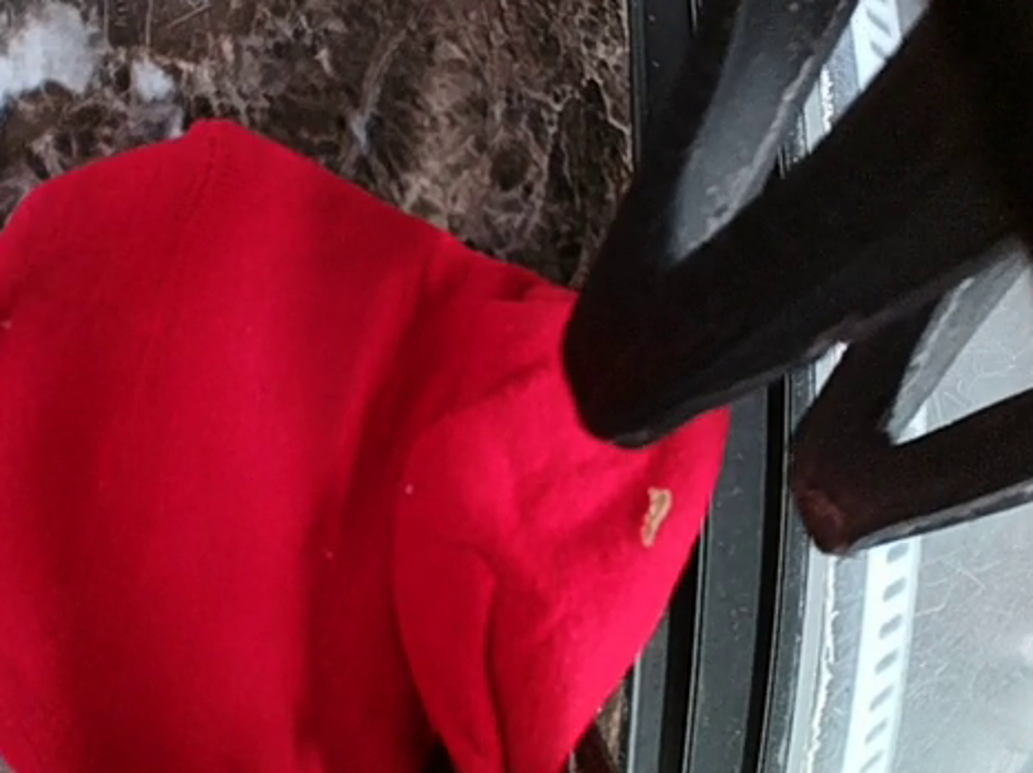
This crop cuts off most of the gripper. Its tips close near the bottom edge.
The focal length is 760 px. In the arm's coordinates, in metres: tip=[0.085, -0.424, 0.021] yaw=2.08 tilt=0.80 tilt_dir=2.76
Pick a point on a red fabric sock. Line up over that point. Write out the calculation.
Red fabric sock: pixel (280, 521)
Going straight down, the gripper lands at: (466, 711)
Gap right in the image ≈ -0.028 m
Gap up in the image ≈ 0.032 m
Image right, in the arm's axes = (cos(yaw), sin(yaw)) = (cos(2.08), sin(2.08)) = (-0.487, 0.873)
Image up, in the arm's axes = (-sin(yaw), cos(yaw)) = (-0.873, -0.487)
Move = gap right × image right + gap up × image up = -0.028 × (-0.487, 0.873) + 0.032 × (-0.873, -0.487) = (-0.014, -0.040) m
Goal = tip + move = (0.085, -0.424) + (-0.014, -0.040) = (0.071, -0.464) m
Distance to move = √((-0.014)² + (-0.040)²) = 0.042 m
Lined up already (within 0.02 m)? 0.042 ≥ 0.02, so no
